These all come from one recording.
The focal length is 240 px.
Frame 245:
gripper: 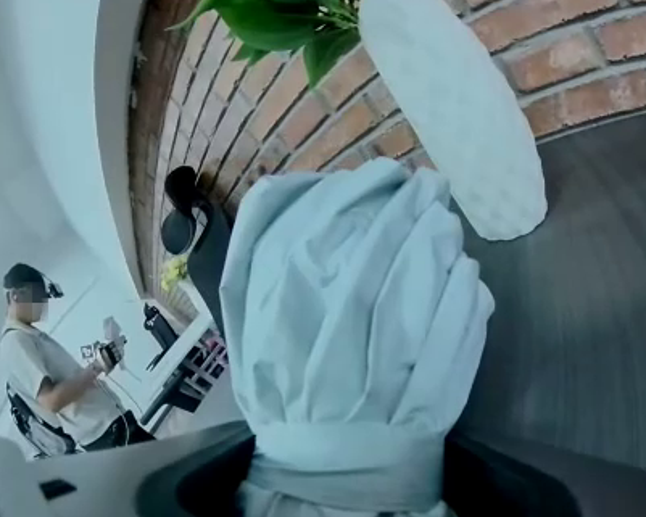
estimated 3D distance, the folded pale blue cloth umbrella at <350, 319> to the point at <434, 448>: 5 cm.
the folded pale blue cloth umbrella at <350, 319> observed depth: 6 cm.
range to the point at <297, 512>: 5 cm.
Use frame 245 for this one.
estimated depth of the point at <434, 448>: 5 cm.
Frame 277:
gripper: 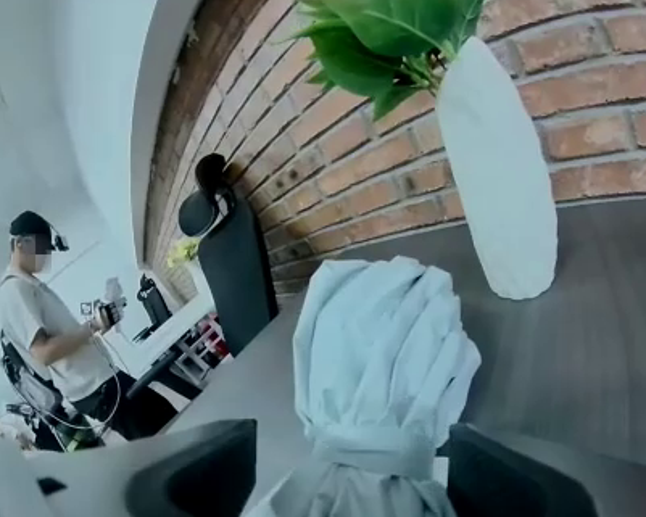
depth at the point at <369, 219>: 51 cm.
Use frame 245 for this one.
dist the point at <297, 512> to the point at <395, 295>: 7 cm.
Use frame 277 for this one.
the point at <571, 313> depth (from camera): 14 cm.
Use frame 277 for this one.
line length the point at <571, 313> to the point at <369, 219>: 40 cm.
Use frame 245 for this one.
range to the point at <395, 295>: 7 cm.
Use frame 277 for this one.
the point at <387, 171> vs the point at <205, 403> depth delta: 11 cm.
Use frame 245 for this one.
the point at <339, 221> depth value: 8 cm.
